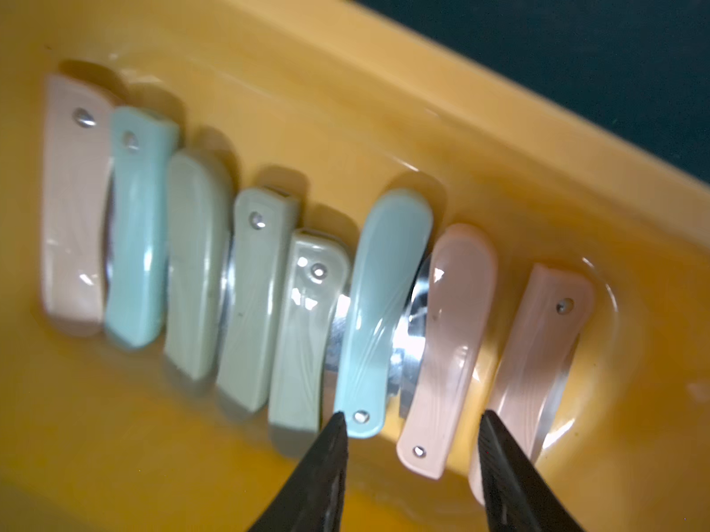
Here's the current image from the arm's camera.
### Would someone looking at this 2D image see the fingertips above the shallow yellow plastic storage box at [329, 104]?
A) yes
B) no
B

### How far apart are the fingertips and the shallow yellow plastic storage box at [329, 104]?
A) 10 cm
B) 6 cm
A

